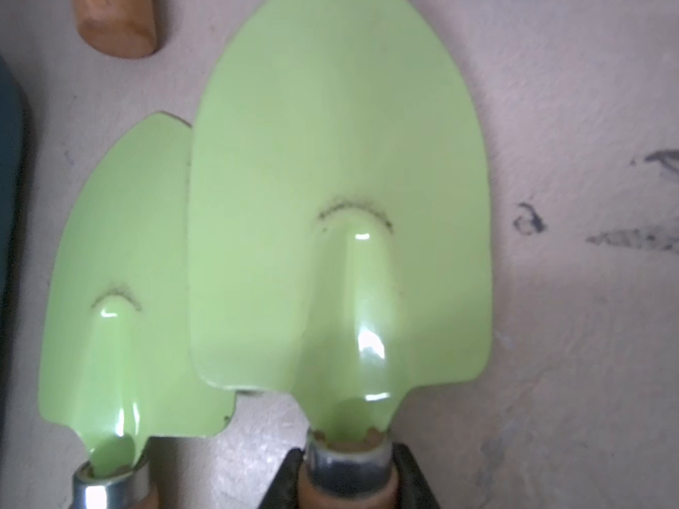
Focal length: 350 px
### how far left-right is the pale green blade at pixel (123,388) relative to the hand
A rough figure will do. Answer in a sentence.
The side-to-side move that centers the gripper on the pale green blade at pixel (123,388) is 66 millimeters left.

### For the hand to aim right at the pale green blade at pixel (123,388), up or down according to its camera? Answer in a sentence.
In the camera picture, the vertical way to aim at the pale green blade at pixel (123,388) is up.

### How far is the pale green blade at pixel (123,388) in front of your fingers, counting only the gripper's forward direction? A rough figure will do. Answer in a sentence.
Moving straight along its axis, the tool tip reaches the level of the pale green blade at pixel (123,388) after 13 millimeters.

